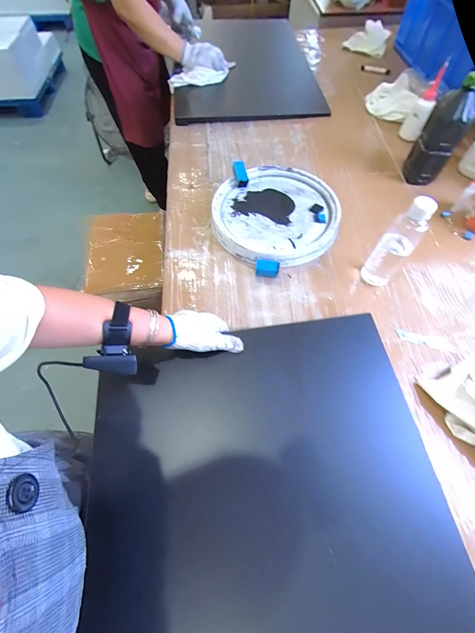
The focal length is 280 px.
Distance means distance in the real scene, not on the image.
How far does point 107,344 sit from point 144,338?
49mm

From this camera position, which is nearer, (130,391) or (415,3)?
(130,391)

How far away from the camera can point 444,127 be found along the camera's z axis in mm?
627

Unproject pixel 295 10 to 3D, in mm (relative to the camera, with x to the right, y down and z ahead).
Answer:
(353, -1875, 1683)

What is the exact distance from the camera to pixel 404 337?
1.735 ft

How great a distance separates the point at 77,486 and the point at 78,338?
0.219m

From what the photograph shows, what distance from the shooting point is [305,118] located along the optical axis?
0.886 m

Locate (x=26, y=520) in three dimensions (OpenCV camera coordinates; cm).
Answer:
(-14.4, 13.9, 18.8)

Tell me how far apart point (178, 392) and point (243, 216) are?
16.77 inches

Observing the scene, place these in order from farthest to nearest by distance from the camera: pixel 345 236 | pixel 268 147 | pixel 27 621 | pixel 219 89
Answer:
pixel 219 89 → pixel 268 147 → pixel 345 236 → pixel 27 621

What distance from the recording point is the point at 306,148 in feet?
2.701

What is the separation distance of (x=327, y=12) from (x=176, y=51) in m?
0.790

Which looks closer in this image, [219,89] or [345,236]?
[345,236]

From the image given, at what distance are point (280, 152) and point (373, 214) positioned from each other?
32.7cm

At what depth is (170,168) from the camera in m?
0.785

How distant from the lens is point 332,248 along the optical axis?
24.74 inches

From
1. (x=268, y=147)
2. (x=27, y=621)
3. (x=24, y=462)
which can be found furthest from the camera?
(x=268, y=147)

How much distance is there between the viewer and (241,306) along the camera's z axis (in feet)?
1.846

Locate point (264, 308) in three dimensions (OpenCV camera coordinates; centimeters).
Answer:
(5.5, -1.7, 56.4)

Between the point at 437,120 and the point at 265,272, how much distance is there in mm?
545

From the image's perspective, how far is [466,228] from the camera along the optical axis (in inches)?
25.72

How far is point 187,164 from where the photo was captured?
0.792 metres

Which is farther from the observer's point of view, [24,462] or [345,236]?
[345,236]
